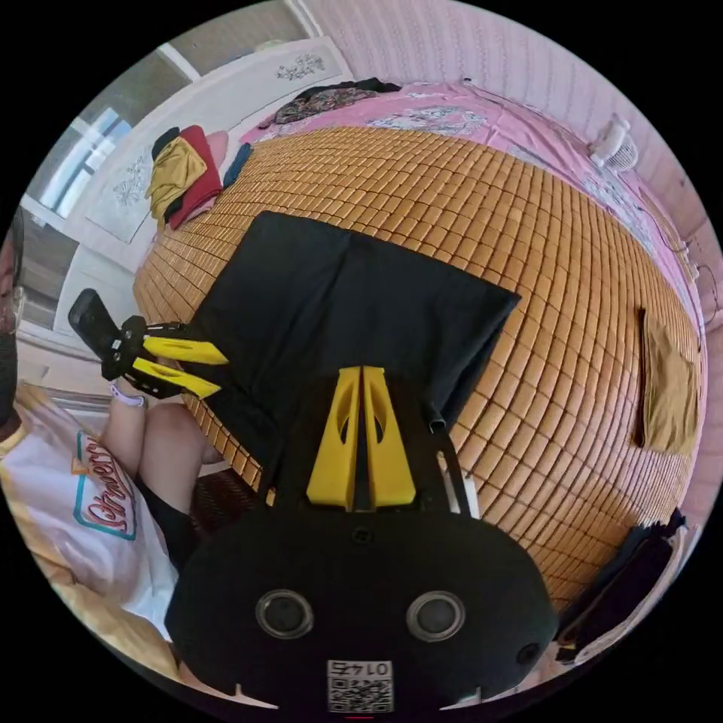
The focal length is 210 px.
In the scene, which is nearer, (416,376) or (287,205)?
(416,376)

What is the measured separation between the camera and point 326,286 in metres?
0.309

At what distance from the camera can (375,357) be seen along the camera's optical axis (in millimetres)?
274

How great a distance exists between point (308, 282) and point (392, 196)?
240 millimetres

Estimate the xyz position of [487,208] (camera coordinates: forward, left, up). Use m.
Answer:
(0.276, -0.224, 0.289)

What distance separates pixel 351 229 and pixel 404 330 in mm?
221

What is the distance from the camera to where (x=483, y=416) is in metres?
0.232

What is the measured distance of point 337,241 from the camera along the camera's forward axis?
318mm

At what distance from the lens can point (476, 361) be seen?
241 mm

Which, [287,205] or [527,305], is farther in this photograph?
[287,205]

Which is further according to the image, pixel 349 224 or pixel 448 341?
pixel 349 224

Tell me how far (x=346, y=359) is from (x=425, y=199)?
1.086ft

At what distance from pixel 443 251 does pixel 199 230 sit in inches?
28.65

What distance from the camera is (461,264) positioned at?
27.3 cm

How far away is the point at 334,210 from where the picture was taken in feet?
1.140

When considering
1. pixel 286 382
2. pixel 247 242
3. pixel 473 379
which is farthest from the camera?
pixel 247 242

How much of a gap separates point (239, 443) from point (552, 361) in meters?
0.491

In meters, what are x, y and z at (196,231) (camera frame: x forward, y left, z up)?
(0.478, 0.549, 0.455)

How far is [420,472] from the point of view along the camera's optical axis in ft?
0.211

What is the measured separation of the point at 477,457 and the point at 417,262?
0.914ft

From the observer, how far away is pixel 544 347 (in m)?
0.224

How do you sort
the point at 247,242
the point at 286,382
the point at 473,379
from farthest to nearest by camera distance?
1. the point at 247,242
2. the point at 286,382
3. the point at 473,379

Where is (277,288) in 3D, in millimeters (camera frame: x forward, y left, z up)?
(329, 146, 138)
